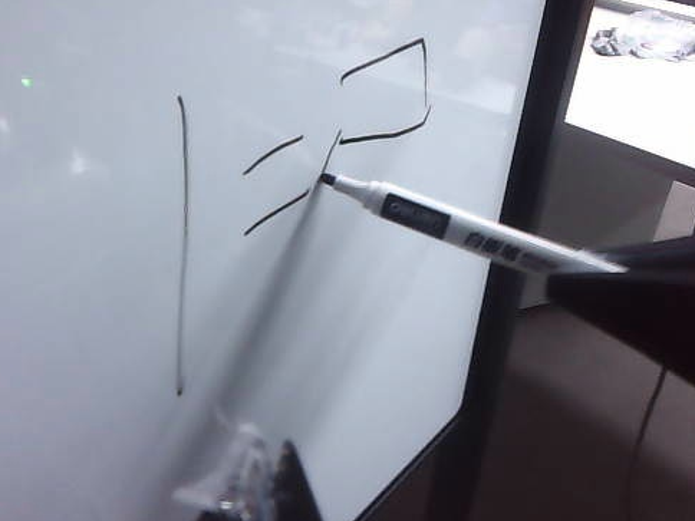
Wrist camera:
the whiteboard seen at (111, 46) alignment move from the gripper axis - left: 5.5 centimetres / up: 2.8 centimetres
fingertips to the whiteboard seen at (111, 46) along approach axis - 12.0 centimetres
